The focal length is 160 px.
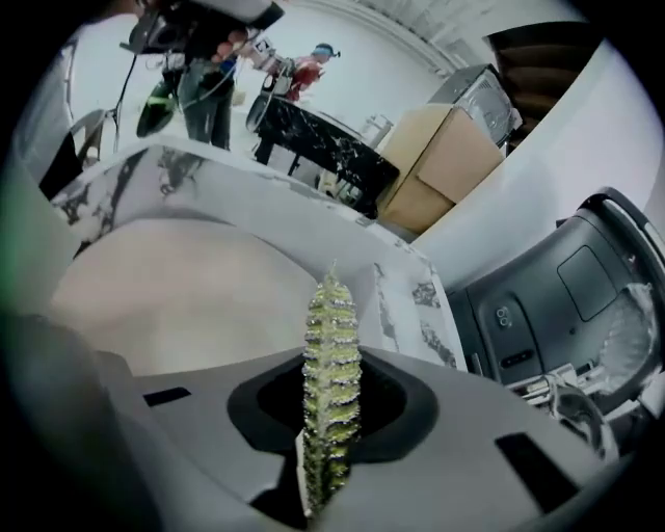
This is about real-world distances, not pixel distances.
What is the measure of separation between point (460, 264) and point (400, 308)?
0.61m

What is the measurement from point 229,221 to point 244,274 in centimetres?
7.0

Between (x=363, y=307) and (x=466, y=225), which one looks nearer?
(x=363, y=307)

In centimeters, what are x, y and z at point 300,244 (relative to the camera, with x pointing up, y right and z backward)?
(3.0, -4.6, -19.9)

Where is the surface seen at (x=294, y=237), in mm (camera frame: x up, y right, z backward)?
(38, -52, -190)

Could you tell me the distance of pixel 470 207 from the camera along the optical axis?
1.382ft

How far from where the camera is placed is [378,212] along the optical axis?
617mm

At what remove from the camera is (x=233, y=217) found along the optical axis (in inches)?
6.55

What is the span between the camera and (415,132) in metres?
0.45

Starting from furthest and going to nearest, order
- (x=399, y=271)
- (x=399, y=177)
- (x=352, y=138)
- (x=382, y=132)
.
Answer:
(x=382, y=132) → (x=399, y=177) → (x=352, y=138) → (x=399, y=271)

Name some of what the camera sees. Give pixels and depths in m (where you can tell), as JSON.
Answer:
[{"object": "scrubber", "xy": [333, 333]}, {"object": "marbled worktop", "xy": [406, 295], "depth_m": 0.229}]

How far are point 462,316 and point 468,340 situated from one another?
79 millimetres

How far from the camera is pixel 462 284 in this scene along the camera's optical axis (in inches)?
27.68

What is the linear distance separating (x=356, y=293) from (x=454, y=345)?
14.9 cm

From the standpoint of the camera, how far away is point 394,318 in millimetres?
185

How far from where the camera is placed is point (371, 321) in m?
0.18

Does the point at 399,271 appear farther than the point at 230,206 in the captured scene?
Yes

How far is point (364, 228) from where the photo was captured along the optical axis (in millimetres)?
183
